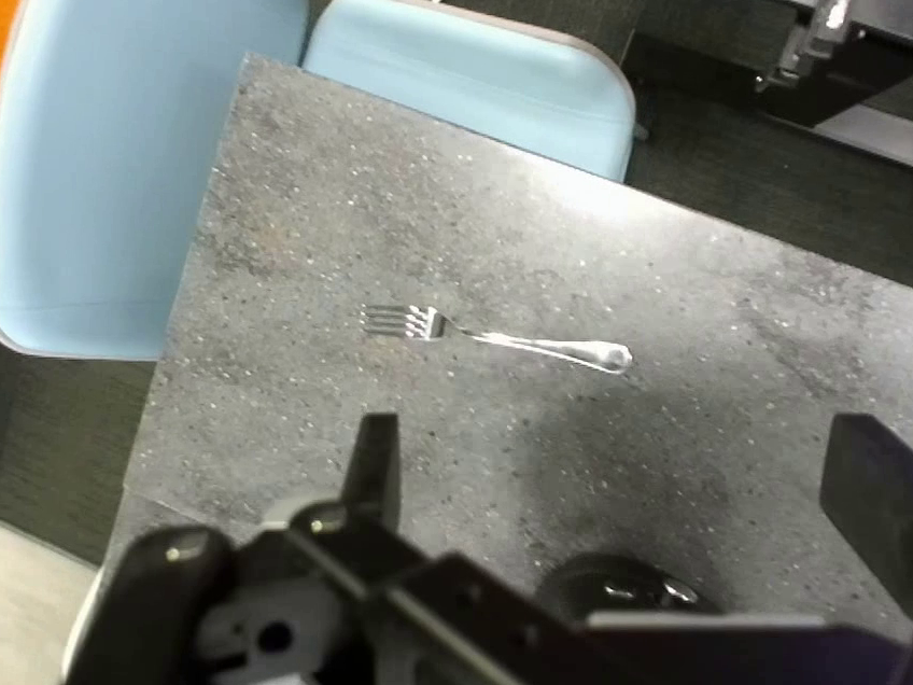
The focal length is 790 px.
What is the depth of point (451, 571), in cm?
9.6
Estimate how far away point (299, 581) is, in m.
0.11
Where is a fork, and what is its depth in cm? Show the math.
Pixel: (409, 322)
Edge pixels: (362, 314), (630, 357)
Size in pixels = √((630 - 362)² + (357 - 314)²) = 271 px
Real size ≈ 21.0 cm
Distance = focal length × real size / size in pixels = 790 × 21.0 / 271 = 61.2 cm
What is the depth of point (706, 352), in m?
0.57
